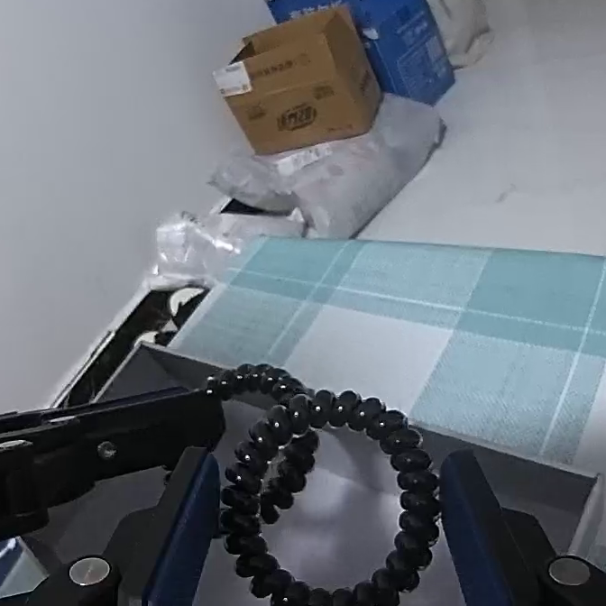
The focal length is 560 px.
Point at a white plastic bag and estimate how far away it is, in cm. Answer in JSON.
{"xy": [342, 181], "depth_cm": 98.9}
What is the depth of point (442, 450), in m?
0.143
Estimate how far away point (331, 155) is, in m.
1.027
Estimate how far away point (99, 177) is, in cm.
94.8
